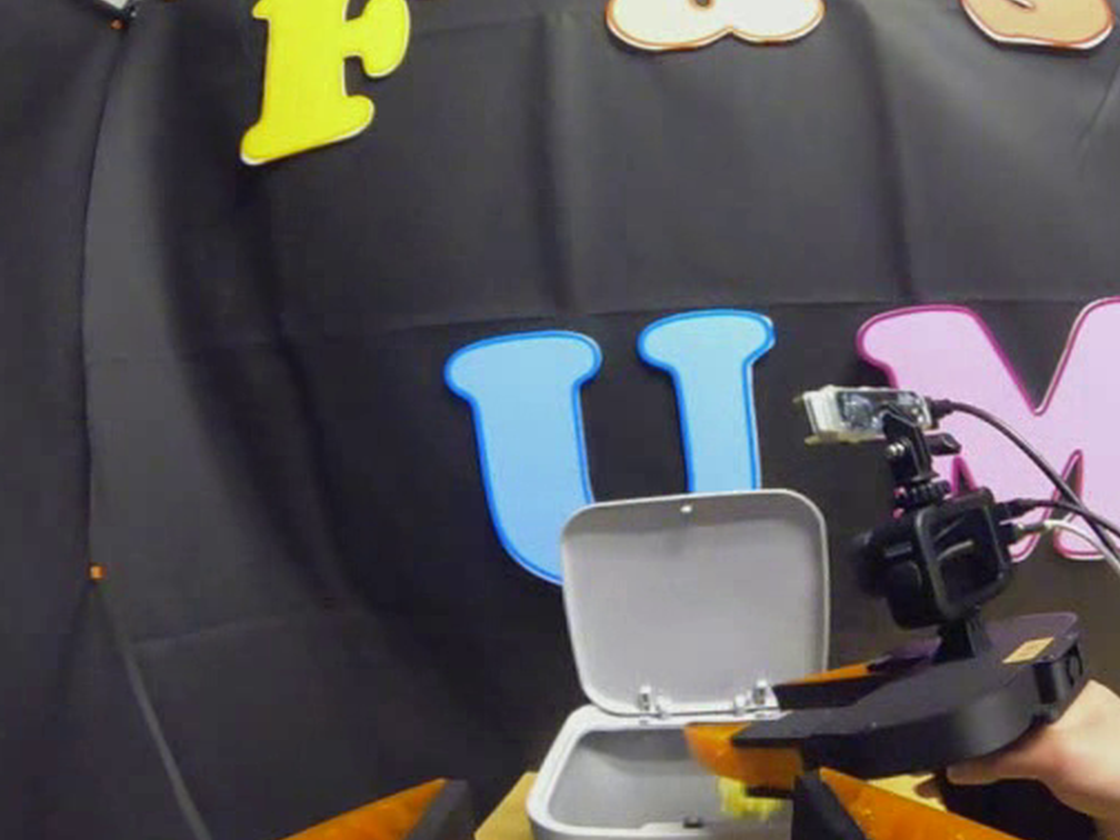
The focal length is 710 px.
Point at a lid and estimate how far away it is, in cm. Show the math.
Pixel: (690, 567)
Opposite edges: (566, 611), (828, 594)
Size in the image = sqrt((828 - 566)^2 + (611 - 594)^2) = 263 px
Actual size ≈ 20.1 cm
Distance from the camera = focal length * actual size / size in the image = 710 * 20.1 / 263 = 54.3 cm
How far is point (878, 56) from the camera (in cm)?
62.0
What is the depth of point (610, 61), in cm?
67.1
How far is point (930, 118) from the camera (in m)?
0.62
